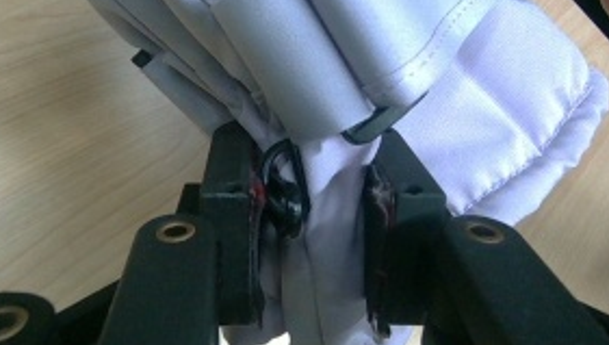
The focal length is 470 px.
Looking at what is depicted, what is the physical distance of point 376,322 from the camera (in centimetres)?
9.0

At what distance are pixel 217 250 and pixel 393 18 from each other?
45 millimetres

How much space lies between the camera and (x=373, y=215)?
0.281 ft

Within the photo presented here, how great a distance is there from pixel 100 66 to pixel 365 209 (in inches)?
7.36

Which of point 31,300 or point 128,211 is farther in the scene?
point 128,211

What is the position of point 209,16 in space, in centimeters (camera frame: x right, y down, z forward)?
(-1.7, -2.8, 8.1)

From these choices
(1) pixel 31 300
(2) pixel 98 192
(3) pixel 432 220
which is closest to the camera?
(1) pixel 31 300

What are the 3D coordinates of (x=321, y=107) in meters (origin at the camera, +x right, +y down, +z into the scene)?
(0.003, -0.011, 0.077)

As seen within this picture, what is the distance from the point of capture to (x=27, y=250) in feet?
0.613

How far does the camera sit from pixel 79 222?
0.199 m

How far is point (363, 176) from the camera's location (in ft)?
0.299

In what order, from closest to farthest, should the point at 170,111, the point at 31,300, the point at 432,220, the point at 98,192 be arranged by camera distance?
the point at 31,300, the point at 432,220, the point at 98,192, the point at 170,111

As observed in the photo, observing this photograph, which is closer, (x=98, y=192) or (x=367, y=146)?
(x=367, y=146)

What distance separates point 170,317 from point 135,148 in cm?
18.0

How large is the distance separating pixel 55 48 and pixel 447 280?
218 mm

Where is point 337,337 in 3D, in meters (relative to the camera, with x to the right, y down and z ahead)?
(0.006, 0.032, 0.094)

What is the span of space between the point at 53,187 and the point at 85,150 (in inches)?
0.88

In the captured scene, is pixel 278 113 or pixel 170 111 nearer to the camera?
pixel 278 113

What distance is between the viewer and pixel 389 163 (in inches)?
3.42

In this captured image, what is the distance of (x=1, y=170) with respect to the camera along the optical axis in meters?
0.191

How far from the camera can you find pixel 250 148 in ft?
0.306

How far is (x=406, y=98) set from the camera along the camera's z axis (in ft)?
0.253

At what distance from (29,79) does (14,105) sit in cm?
1.5
